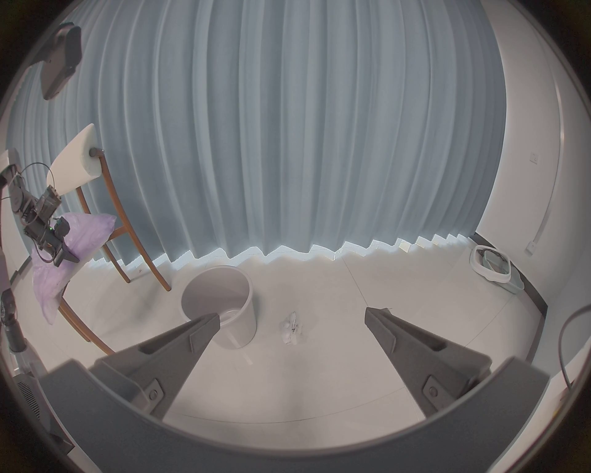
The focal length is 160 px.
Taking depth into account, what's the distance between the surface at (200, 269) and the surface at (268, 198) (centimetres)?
55.3 centimetres
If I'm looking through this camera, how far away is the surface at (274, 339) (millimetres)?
That's 525 millimetres.
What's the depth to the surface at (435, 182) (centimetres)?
Looks like 70.4 centimetres.
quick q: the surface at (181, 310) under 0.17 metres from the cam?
No
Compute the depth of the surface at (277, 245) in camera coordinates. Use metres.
About 0.915 metres.
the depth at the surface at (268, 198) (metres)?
0.714 metres from the camera.
